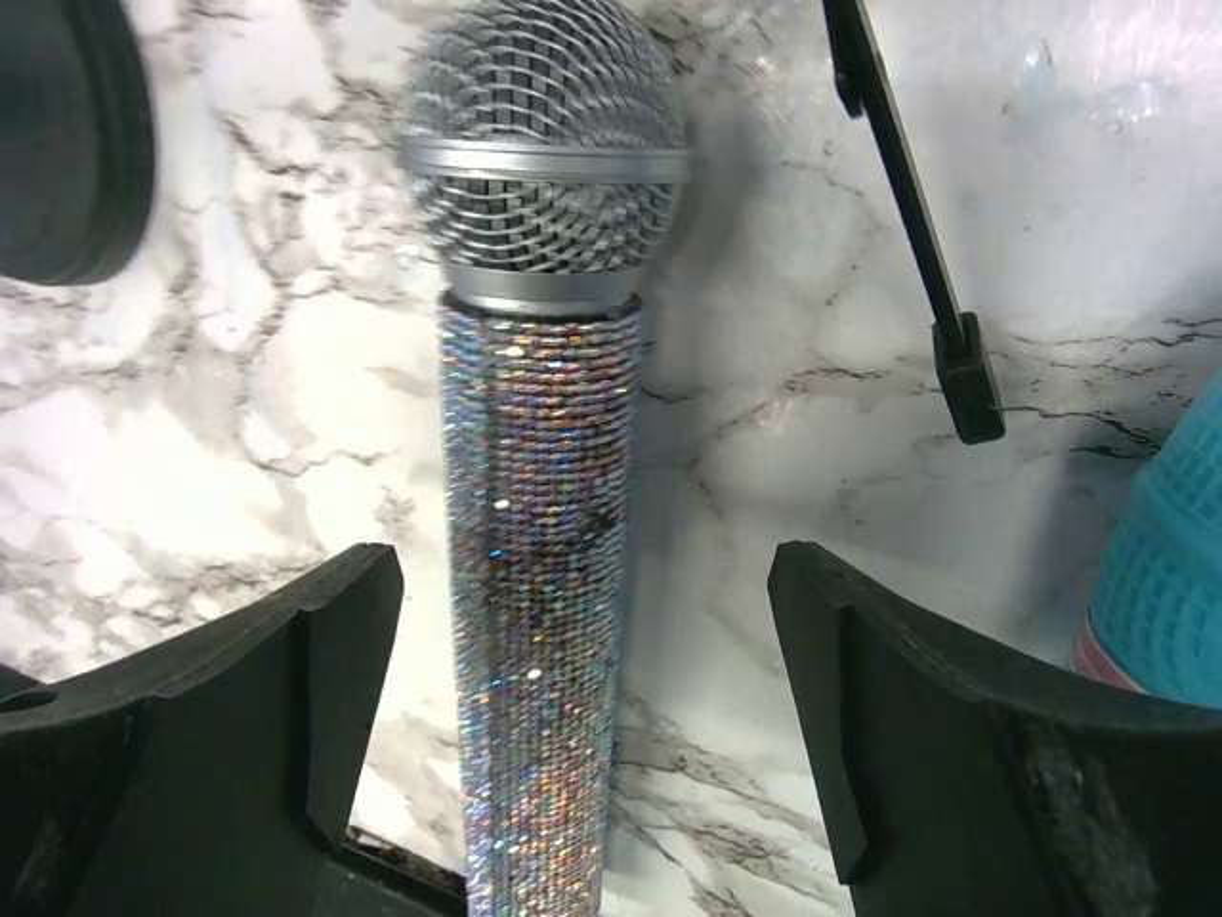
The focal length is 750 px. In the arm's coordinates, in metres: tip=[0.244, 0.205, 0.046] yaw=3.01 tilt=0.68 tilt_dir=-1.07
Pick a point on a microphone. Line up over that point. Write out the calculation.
Microphone: at (545, 148)
Going straight down, the gripper lands at: (585, 561)
Offset right in the picture ≈ 0.004 m
Offset up in the picture ≈ 0.075 m
Picture right, in the arm's axes = (cos(yaw), sin(yaw)) = (cos(3.01), sin(3.01)) = (-0.991, 0.131)
Picture up, in the arm's axes = (-sin(yaw), cos(yaw)) = (-0.131, -0.991)
Move = offset right · picture right + offset up · picture up = 0.004 · (-0.991, 0.131) + 0.075 · (-0.131, -0.991) = (-0.014, -0.074) m
Goal = tip + move = (0.244, 0.205) + (-0.014, -0.074) = (0.230, 0.131) m
Length of the move = √((-0.014)² + (-0.074)²) = 0.075 m
Already lined up (within 0.02 m)? 0.075 ≥ 0.02, so no
